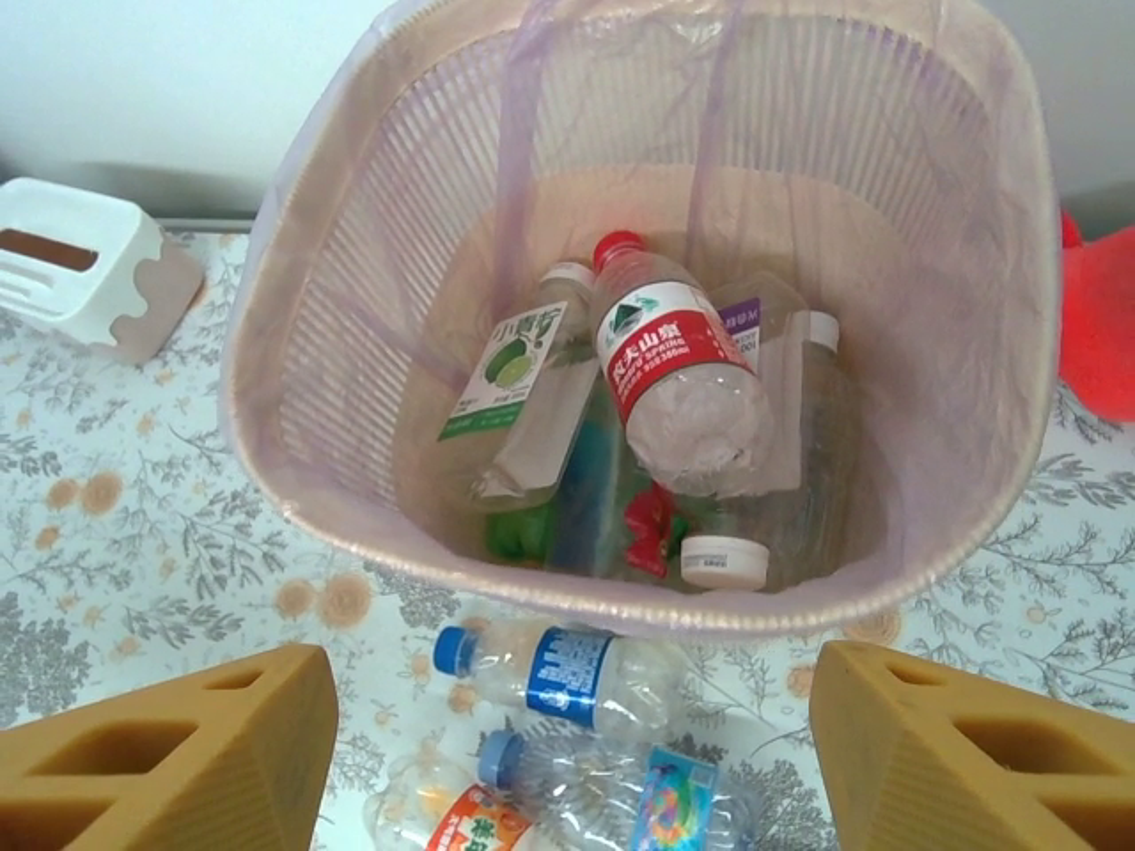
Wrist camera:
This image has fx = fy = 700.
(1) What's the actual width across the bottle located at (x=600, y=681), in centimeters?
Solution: 4.9 cm
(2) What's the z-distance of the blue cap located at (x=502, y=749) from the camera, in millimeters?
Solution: 415 mm
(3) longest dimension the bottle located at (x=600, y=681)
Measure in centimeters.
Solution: 15.7 cm
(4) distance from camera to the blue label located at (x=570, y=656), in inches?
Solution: 16.2 in
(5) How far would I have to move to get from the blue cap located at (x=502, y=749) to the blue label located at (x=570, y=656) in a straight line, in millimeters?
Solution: 69 mm
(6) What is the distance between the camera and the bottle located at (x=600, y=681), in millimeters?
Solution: 401 mm
